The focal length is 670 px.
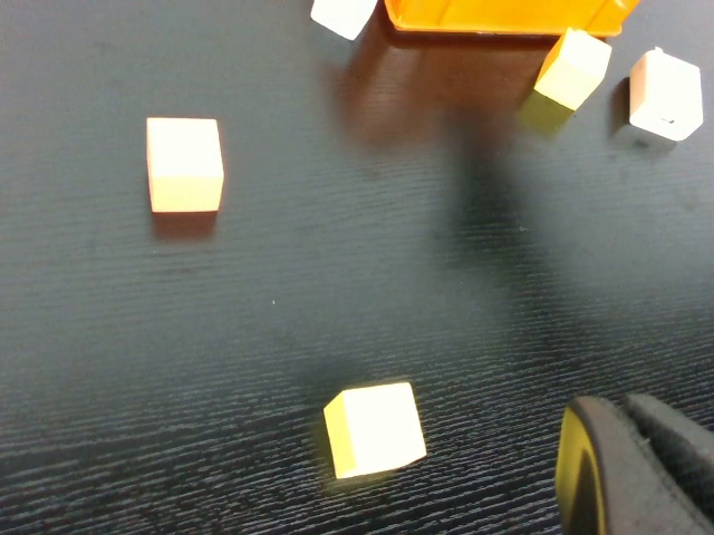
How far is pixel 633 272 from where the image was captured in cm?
44.8

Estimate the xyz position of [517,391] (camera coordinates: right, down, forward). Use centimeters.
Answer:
(9.4, 6.6, 38.6)

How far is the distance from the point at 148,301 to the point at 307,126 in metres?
0.157

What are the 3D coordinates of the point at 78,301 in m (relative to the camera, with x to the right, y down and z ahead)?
(-0.140, 0.013, 0.345)

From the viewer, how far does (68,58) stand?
0.412 meters

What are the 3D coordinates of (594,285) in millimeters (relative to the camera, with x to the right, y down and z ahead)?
(154, 6, 435)

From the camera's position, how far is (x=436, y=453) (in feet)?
1.173

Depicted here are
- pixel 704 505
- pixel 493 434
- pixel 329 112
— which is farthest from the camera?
pixel 329 112

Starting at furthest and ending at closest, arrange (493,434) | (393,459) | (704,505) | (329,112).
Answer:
(329,112) → (493,434) → (393,459) → (704,505)

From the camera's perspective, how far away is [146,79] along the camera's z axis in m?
0.419

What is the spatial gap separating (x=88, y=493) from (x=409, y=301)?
0.641ft

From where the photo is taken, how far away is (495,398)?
381mm

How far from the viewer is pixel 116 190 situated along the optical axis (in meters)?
0.379

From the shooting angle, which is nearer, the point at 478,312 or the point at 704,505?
the point at 704,505

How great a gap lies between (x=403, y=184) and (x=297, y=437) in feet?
0.587

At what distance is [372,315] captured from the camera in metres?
0.384

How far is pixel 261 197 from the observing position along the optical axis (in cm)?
40.2

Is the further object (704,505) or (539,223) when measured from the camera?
(539,223)

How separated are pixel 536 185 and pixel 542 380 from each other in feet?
0.464

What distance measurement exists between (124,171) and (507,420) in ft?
0.847

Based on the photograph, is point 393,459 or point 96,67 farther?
point 96,67

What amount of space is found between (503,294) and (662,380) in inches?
4.31

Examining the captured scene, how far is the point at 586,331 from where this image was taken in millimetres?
417
